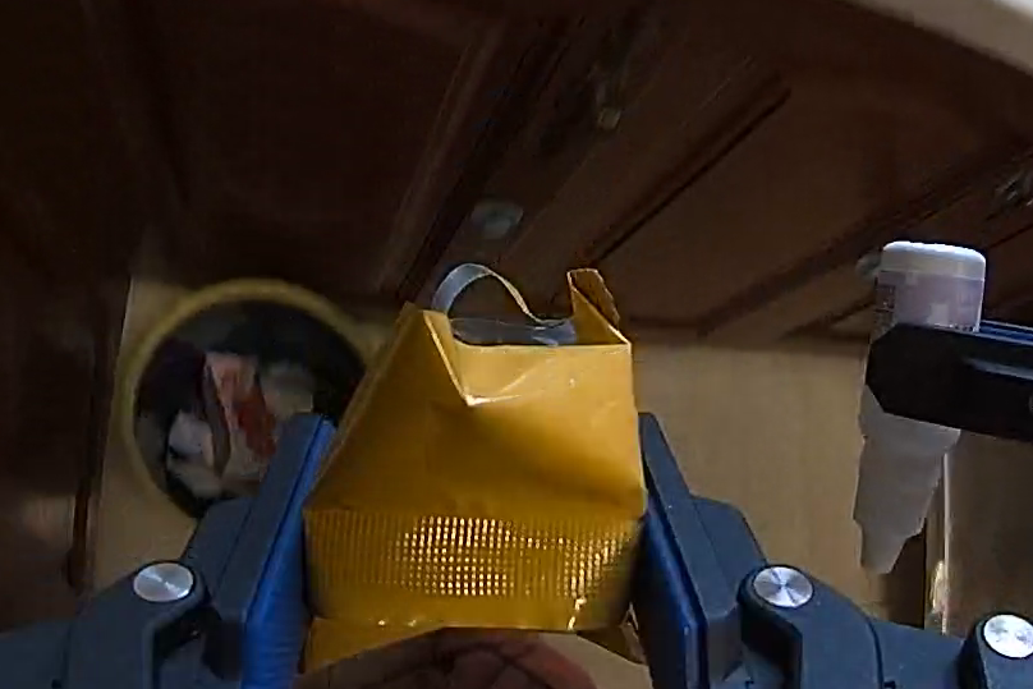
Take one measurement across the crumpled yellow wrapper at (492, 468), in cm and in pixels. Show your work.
True size ≈ 3.8 cm
Edges: (332, 467), (642, 470)
Size in pixels = √((642 − 332)² + (470 − 467)²) = 310 px
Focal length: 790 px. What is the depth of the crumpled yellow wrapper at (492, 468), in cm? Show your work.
Depth = focal length × true size / size in pixels = 790 × 3.8 / 310 = 9.7 cm
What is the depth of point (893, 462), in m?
0.14
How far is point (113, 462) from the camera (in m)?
0.81
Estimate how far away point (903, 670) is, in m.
0.06
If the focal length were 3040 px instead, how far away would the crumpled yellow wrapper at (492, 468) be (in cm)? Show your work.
Depth = focal length × true size / size in pixels = 3040 × 3.8 / 310 = 37.3 cm
